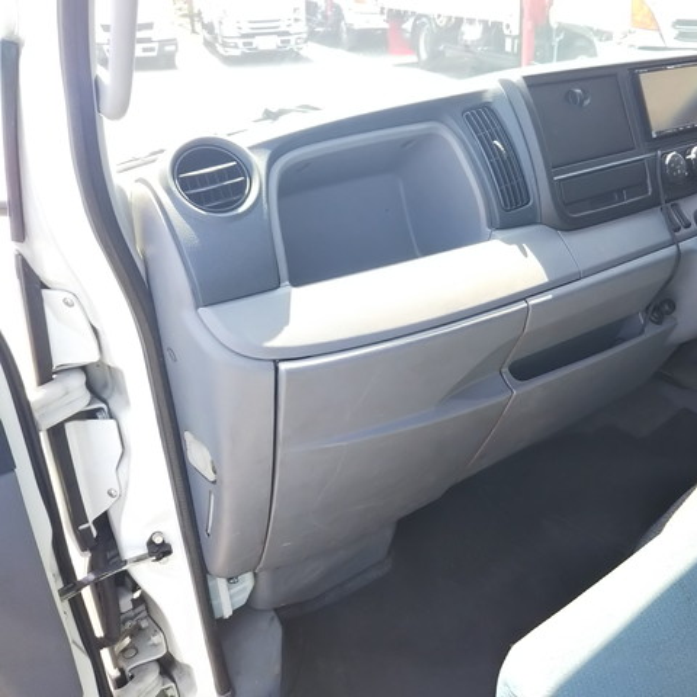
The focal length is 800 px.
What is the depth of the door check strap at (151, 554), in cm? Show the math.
Edges: (62, 600), (166, 538)
Actual size ~ 11.8 cm
Size in the image = sqrt((166 - 62)**2 + (600 - 538)**2) = 121 px
Distance = focal length * actual size / size in the image = 800 * 11.8 / 121 = 78.0 cm
